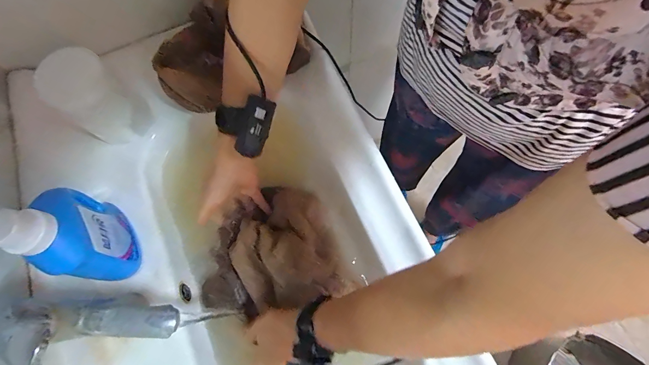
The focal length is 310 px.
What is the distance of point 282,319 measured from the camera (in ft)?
1.318

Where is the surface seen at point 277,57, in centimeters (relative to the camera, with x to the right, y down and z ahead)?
(-5.8, -15.5, 38.5)

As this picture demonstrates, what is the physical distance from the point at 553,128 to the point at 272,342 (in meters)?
0.408

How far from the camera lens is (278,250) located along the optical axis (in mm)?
431

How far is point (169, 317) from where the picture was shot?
0.315 meters

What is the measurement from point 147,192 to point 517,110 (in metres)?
0.538

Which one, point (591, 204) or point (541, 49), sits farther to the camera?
point (541, 49)

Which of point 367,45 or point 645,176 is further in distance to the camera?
point 367,45

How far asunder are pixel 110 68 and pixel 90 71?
2.6 cm

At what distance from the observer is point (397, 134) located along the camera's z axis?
0.649 metres

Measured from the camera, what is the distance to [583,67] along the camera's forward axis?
171 millimetres

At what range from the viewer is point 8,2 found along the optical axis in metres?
0.446

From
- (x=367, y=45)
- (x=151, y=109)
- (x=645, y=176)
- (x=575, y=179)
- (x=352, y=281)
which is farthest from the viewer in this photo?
(x=367, y=45)

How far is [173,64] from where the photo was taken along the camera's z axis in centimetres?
45.3

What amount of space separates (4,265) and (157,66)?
0.998ft

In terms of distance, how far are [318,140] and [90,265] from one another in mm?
369

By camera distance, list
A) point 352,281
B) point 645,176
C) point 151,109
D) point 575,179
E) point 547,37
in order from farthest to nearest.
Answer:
point 151,109
point 352,281
point 547,37
point 575,179
point 645,176

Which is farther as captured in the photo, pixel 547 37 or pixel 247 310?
pixel 247 310

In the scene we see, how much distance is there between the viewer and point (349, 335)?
0.286 m

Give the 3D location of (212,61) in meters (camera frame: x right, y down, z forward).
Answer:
(-0.169, -0.183, 0.472)

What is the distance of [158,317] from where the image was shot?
0.310 metres

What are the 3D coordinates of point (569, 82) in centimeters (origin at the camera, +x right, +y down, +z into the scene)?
(14.4, -5.9, 18.3)

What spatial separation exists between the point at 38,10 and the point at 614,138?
0.714 m
